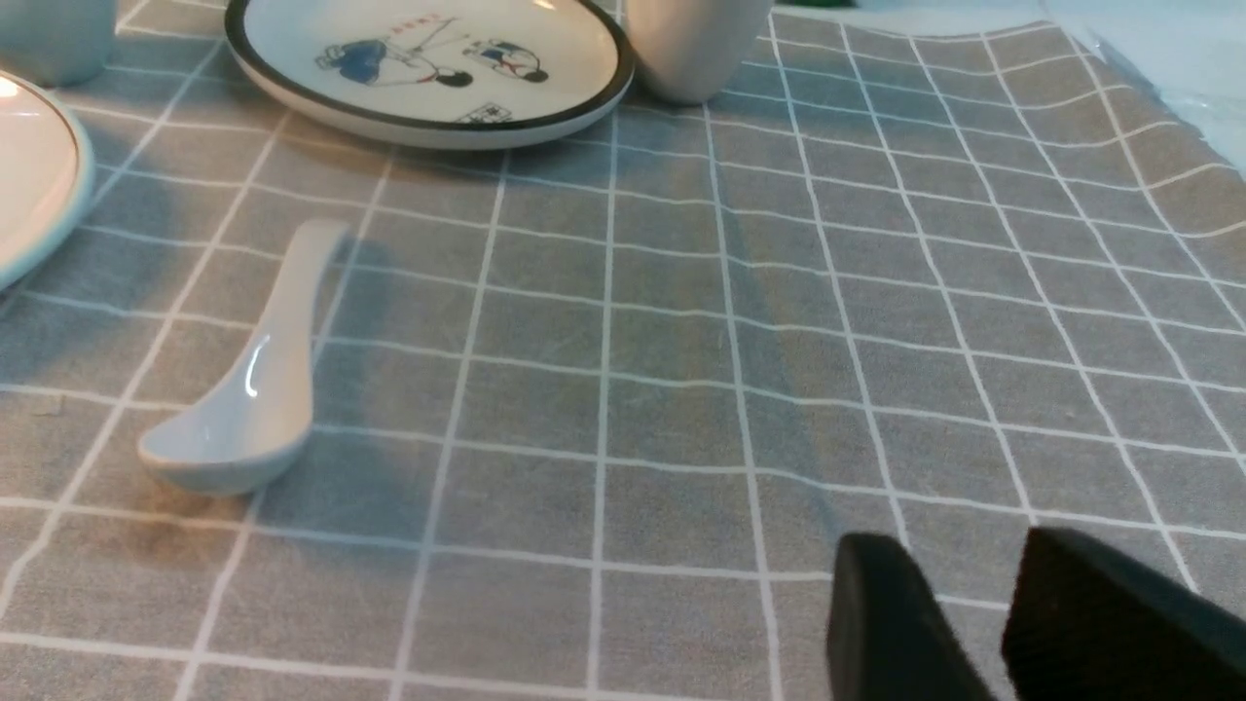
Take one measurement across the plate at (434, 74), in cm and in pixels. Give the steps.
True size ~ 17.7 cm
Edges: (247, 74), (633, 74)
Size in pixels = 633 - 247 = 386 px
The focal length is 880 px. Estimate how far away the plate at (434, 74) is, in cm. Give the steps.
Depth = focal length * true size / size in pixels = 880 * 17.7 / 386 = 40.4 cm
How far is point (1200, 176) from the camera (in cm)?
50.2
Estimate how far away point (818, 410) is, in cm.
32.3
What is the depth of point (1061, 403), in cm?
35.1
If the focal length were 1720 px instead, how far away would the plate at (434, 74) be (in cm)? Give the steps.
Depth = focal length * true size / size in pixels = 1720 * 17.7 / 386 = 78.9 cm
